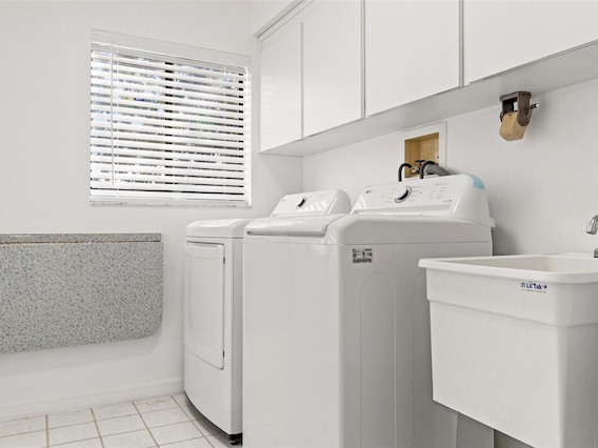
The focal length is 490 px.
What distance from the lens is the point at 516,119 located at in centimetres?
171

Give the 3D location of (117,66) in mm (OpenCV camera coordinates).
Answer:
(-1016, -881, 2713)

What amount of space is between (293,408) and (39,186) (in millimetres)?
1765

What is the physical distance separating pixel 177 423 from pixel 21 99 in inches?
71.4

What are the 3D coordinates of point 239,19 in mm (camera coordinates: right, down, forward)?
(-370, -1274, 3035)

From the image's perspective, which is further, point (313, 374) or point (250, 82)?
point (250, 82)

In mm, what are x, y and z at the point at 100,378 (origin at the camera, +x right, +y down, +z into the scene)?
(-1078, 838, 2631)

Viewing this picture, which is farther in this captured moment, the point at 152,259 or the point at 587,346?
the point at 152,259

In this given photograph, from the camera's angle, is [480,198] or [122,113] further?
[122,113]

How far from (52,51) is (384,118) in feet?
5.81

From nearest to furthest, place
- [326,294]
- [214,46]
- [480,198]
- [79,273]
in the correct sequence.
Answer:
[326,294] → [480,198] → [79,273] → [214,46]

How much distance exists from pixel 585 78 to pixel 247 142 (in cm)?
197

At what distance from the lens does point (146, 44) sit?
2.78m

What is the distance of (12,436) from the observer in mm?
2217

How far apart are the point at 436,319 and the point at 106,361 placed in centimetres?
197

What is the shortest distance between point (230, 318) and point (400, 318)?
34.6 inches

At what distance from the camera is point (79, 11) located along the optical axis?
8.51 feet

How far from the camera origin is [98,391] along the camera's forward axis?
2619 mm

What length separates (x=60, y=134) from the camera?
8.35 feet

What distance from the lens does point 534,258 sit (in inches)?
61.0

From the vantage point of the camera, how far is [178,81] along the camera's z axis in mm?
2908

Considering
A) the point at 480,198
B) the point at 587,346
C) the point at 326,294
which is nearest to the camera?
the point at 587,346

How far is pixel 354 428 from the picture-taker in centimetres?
144
